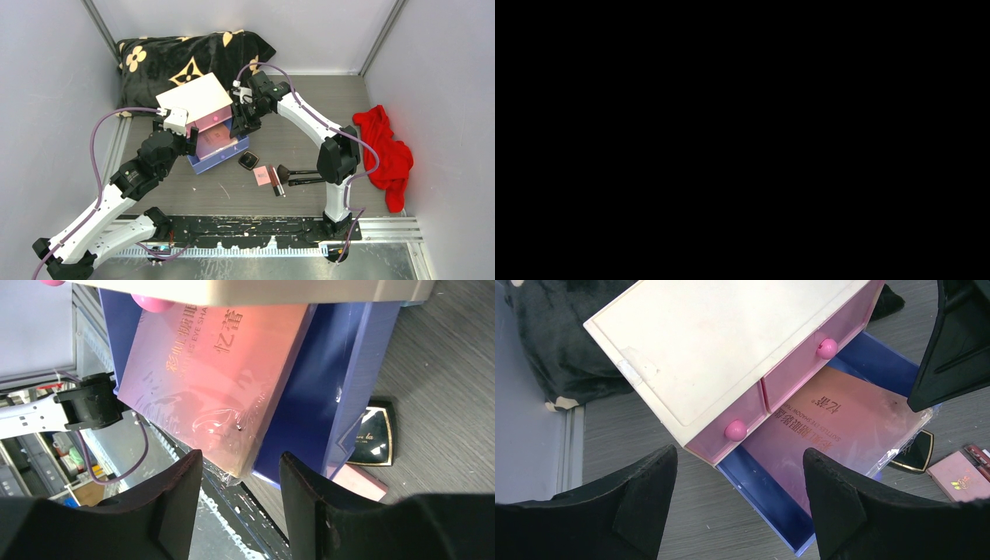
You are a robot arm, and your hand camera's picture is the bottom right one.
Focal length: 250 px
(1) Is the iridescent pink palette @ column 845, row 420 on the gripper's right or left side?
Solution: Right
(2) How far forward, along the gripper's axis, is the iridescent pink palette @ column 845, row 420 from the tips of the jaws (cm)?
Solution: 8.4 cm
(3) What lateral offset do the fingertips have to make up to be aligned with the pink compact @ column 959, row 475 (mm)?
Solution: Right 300 mm
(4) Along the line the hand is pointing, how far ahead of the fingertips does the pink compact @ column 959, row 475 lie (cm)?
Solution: 8.0 cm
